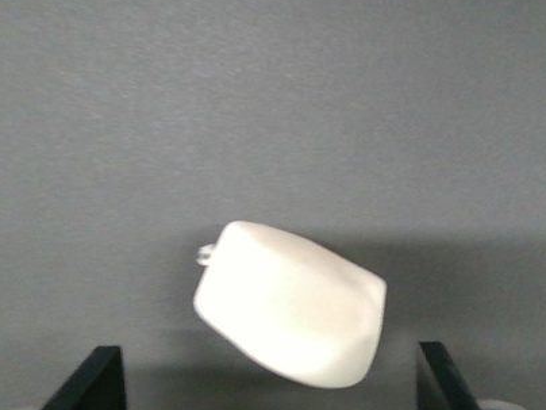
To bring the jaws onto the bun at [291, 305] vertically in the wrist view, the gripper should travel 0.9 in up.
